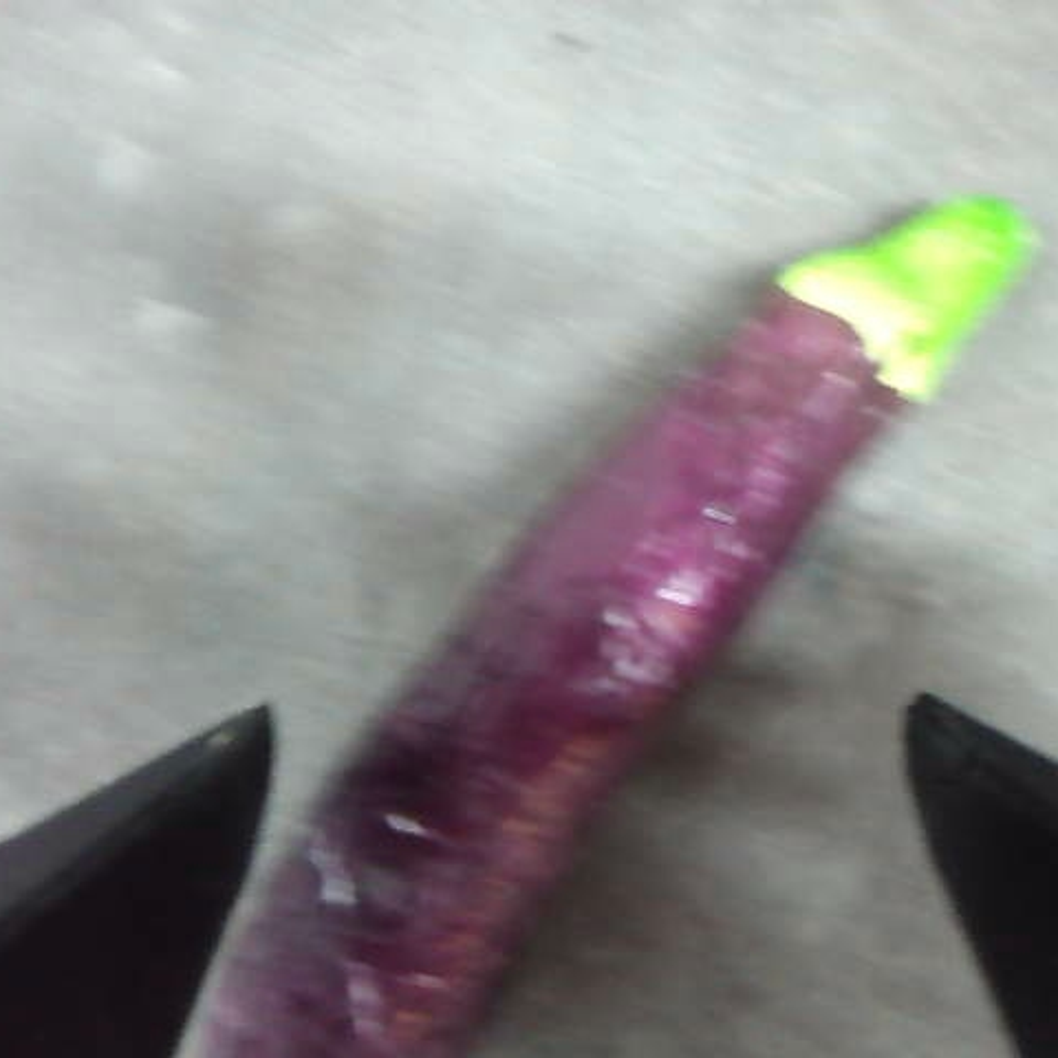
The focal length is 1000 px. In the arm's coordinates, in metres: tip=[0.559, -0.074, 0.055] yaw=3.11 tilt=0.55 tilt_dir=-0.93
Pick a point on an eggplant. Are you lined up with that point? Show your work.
Eggplant: at (384, 931)
Spot straight below the gripper: (612, 724)
Gap right in the image ~ -0.030 m
Gap up in the image ~ -0.029 m
Image right, in the arm's axes = (cos(yaw), sin(yaw)) = (cos(3.11), sin(3.11)) = (-1.000, 0.032)
Image up, in the arm's axes = (-sin(yaw), cos(yaw)) = (-0.032, -1.000)
Move = gap right * image right + gap up * image up = -0.030 * (-1.000, 0.032) + (-0.029) * (-0.032, -1.000) = (0.031, 0.028) m
Goal = tip + move = (0.559, -0.074) + (0.031, 0.028) = (0.590, -0.046) m
Distance to move = sqrt(0.031**2 + 0.028**2) = 0.042 m
Lined up (within 0.02 m)? 0.042 >= 0.02, so no
